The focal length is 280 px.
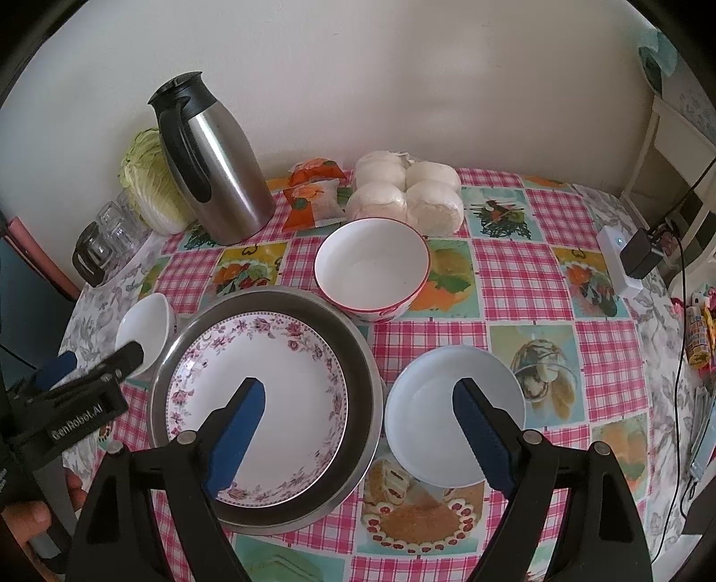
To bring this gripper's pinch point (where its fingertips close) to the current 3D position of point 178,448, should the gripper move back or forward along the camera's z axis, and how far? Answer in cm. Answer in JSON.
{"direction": "back", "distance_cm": 6.6}

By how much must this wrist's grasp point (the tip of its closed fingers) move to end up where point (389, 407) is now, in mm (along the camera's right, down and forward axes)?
(24, 41, 73)

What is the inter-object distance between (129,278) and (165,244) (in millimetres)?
111

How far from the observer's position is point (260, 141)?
1.431 feet

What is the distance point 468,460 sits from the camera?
189mm

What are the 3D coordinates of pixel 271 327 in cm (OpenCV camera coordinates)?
(-8.4, 1.9, 26.1)

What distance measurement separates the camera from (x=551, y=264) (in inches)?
11.80

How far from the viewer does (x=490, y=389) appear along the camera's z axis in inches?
8.17

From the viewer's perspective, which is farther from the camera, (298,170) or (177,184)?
(298,170)

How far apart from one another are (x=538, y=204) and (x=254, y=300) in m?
0.445

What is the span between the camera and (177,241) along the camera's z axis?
438 millimetres

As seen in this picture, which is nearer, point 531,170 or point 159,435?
point 159,435

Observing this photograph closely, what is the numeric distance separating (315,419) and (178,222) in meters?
0.422

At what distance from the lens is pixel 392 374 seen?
268 millimetres

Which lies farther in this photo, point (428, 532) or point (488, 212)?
point (488, 212)

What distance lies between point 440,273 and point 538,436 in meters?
0.266

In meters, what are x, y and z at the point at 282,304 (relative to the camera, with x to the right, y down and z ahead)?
(-0.073, -0.003, 0.264)

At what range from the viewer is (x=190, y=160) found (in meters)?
0.231

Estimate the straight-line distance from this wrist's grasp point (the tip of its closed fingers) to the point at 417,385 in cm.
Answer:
11.0

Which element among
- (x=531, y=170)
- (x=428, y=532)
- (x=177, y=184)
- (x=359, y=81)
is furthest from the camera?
(x=531, y=170)

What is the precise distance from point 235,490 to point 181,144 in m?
0.344

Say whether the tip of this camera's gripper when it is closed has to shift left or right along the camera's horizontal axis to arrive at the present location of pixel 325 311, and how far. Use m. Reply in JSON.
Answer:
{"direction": "left", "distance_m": 0.030}

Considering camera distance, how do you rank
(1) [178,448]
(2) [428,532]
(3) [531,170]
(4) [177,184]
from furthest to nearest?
(3) [531,170]
(4) [177,184]
(2) [428,532]
(1) [178,448]

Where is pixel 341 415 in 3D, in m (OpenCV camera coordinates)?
(-0.012, 0.084, 0.204)

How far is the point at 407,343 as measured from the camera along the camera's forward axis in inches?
11.12

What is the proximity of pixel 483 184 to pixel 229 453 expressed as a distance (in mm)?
481

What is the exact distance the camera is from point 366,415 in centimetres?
19.9
